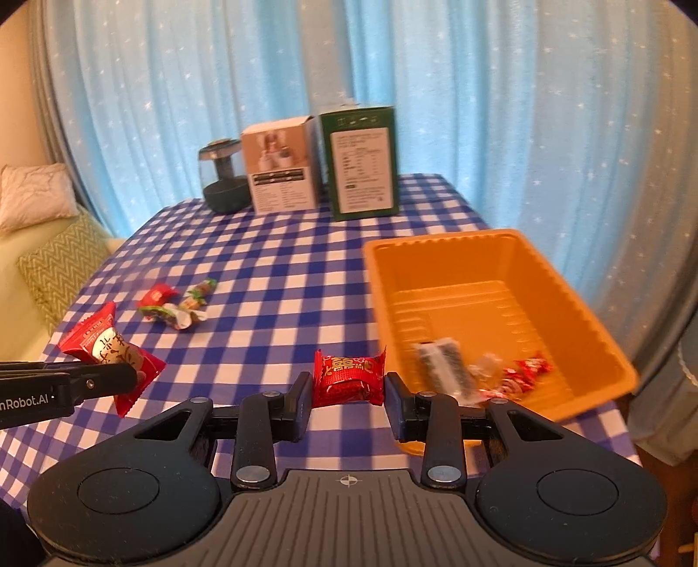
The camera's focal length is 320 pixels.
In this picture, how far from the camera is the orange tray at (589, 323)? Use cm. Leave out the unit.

25

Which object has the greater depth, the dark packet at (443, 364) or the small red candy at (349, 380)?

dark packet

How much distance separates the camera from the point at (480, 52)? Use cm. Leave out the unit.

60

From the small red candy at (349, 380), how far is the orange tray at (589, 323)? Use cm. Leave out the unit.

26

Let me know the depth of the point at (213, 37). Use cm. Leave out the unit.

66

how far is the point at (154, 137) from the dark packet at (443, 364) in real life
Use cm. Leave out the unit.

119

